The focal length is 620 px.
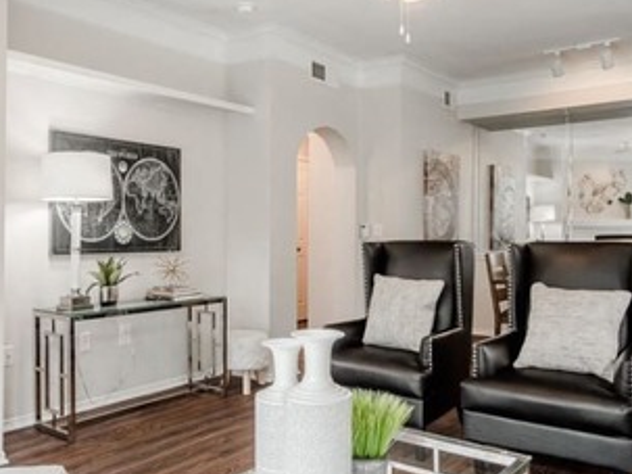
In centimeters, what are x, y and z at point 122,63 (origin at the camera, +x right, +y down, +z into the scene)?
(-125, -112, 398)

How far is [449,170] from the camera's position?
19.6 ft

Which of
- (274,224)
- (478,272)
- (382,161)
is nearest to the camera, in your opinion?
(274,224)

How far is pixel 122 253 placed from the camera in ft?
13.2

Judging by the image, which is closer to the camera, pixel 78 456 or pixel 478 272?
pixel 78 456

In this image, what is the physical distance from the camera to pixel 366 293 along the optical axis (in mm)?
3955

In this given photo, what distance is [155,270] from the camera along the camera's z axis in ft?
13.9

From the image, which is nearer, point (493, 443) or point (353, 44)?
point (493, 443)

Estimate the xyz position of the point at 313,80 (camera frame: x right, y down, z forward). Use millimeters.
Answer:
(-19, -1259, 4969)

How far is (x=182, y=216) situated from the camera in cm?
443

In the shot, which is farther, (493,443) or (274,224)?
(274,224)

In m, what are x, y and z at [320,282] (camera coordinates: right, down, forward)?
(0.03, 0.40, 5.54)

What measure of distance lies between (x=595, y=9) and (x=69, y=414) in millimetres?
4078

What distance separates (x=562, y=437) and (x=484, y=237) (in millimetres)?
4039

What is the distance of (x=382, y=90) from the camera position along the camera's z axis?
544cm

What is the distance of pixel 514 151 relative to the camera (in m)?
6.50

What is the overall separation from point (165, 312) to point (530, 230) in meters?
3.87

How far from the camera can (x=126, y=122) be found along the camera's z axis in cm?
403

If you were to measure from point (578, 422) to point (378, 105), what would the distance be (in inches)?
139

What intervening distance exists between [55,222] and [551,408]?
2832 mm

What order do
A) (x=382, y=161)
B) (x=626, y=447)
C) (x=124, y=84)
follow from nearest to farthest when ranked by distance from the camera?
(x=626, y=447) < (x=124, y=84) < (x=382, y=161)

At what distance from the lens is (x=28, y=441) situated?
10.8 feet

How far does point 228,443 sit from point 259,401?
1894 millimetres
